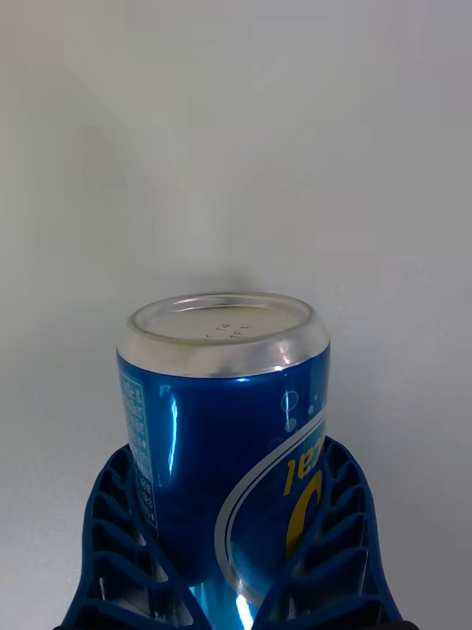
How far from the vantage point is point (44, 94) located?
0.140 m

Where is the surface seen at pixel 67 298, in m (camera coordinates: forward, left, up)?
(0.148, 0.064, 0.007)

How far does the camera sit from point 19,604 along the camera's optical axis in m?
0.160

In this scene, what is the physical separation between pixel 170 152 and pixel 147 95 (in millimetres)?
21

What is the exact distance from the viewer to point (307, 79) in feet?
0.449

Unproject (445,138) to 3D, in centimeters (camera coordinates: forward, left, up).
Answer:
(13.7, -7.5, 6.4)

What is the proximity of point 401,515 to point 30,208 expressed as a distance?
18.5cm

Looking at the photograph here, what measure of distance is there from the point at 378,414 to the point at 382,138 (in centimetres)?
10.2

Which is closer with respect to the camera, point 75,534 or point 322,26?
point 322,26

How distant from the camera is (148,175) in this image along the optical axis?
0.142 metres

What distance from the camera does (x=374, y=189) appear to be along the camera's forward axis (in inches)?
5.48

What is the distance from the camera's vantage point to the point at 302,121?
0.453 ft

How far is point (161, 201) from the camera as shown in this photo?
0.469ft

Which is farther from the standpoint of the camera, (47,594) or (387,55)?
(47,594)

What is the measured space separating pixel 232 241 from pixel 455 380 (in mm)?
98

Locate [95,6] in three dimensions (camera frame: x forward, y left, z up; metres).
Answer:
(0.136, 0.049, 0.110)

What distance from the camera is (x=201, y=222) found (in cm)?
14.3

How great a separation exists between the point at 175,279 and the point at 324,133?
7.5 centimetres

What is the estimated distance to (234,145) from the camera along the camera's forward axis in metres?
0.140

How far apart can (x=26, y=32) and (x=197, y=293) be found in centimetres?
11.2
